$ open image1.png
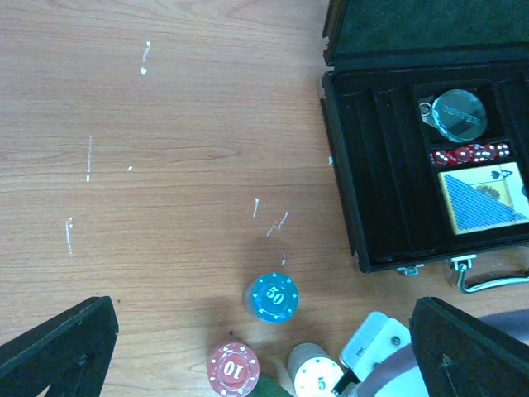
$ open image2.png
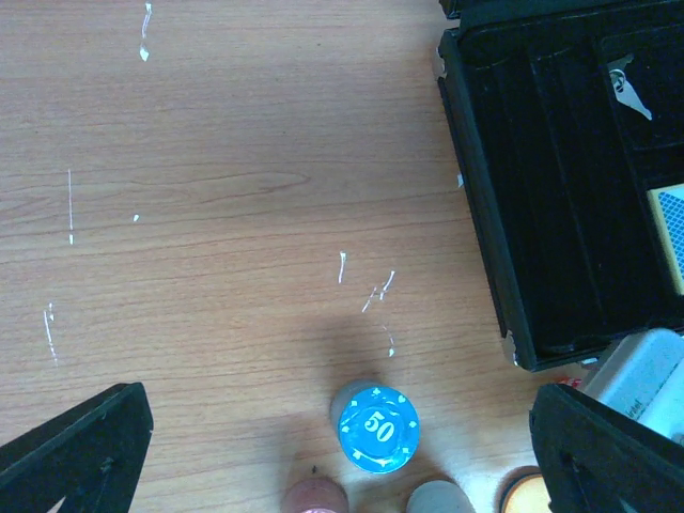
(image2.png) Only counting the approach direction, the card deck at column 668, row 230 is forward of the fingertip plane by 15.9 centimeters.
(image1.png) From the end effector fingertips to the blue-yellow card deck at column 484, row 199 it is 32.5 centimeters.
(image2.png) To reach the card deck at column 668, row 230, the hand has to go right.
